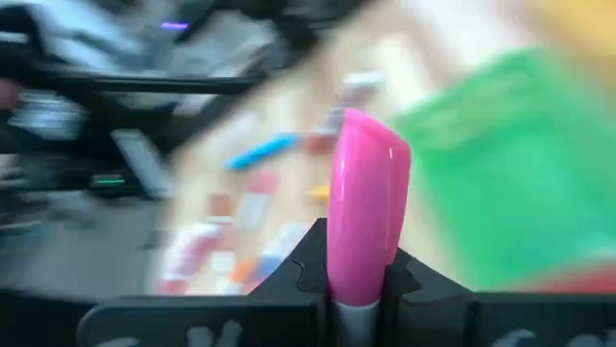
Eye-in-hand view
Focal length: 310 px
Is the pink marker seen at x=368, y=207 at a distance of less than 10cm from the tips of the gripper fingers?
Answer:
yes
